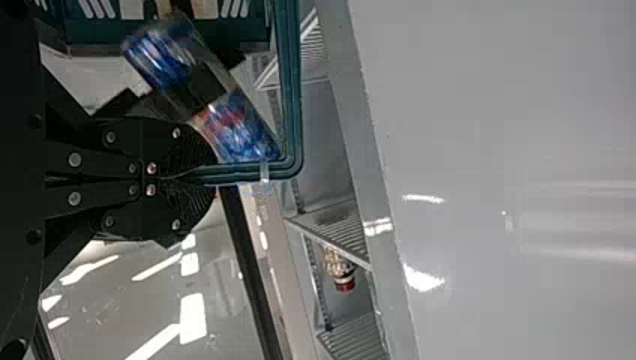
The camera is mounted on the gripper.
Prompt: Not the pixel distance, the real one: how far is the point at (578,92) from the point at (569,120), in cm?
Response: 2.7 cm

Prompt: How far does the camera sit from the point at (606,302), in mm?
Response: 304 mm

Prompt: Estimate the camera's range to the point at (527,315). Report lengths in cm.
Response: 26.6 cm

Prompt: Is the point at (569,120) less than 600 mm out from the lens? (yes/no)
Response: yes

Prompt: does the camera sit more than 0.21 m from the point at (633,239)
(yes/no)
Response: yes

